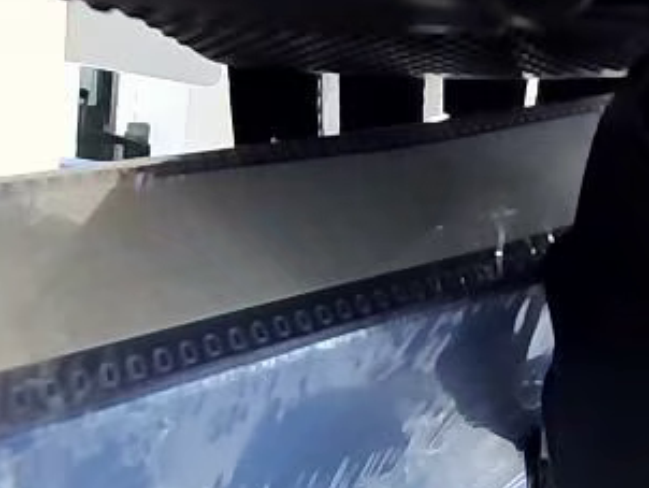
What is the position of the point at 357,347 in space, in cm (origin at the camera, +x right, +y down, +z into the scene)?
(0.4, 1.1, 6.9)

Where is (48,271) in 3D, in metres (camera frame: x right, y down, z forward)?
(-0.028, 0.003, 0.073)

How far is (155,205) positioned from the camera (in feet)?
0.260

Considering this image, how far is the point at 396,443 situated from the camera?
7.8 centimetres

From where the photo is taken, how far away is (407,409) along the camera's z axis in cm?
7.6

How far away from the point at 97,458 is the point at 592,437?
0.156 ft

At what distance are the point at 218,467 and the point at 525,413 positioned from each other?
3.8cm

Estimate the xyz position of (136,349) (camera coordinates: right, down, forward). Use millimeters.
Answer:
(-18, 10, 68)

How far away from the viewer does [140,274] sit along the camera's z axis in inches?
2.88

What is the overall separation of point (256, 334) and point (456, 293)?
0.022 metres

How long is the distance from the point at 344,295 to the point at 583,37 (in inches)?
1.45

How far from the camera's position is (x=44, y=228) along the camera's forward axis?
0.251ft

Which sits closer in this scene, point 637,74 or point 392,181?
point 637,74

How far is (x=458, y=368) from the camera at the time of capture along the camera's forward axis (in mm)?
75

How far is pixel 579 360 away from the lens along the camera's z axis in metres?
0.060

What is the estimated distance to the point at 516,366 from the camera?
0.077m

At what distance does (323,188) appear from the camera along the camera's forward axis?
83 mm

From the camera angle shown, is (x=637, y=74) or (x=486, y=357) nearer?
(x=637, y=74)

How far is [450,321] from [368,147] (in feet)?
0.098
